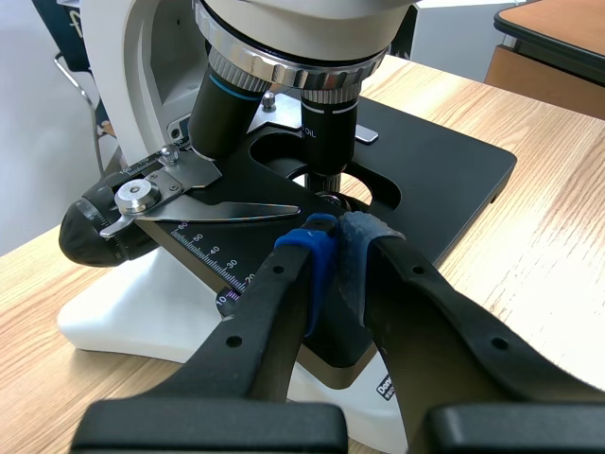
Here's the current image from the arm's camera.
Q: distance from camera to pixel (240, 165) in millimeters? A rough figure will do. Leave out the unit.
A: 174
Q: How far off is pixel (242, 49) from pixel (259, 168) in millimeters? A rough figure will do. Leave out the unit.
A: 68
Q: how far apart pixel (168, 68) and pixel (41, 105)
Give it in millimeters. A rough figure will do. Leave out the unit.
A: 1237
